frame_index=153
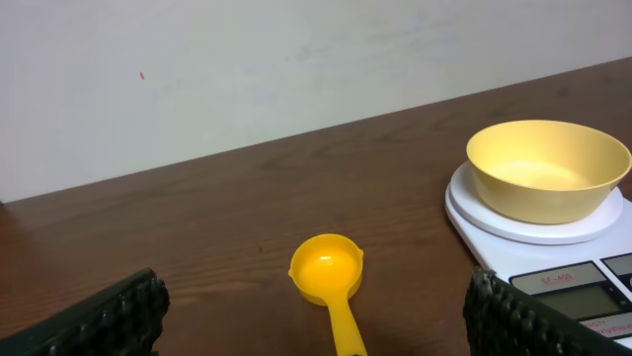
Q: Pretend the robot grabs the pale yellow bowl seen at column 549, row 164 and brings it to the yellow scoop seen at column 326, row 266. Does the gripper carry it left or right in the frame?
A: Left
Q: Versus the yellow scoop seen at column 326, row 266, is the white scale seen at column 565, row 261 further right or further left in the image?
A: Right
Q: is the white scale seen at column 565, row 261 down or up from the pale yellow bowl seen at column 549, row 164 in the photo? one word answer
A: Down
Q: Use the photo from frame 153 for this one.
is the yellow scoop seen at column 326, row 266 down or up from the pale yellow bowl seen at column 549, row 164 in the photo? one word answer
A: Down
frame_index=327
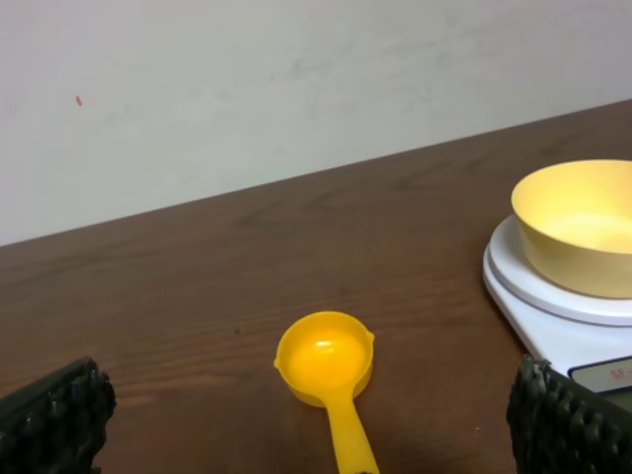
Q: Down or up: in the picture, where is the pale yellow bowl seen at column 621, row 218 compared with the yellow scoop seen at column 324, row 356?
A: Up
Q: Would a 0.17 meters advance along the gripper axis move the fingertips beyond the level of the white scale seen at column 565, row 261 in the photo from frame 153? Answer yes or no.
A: Yes
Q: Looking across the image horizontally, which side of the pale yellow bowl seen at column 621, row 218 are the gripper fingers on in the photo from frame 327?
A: Left
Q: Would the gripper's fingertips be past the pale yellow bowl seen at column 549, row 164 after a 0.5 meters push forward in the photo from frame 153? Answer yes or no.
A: Yes
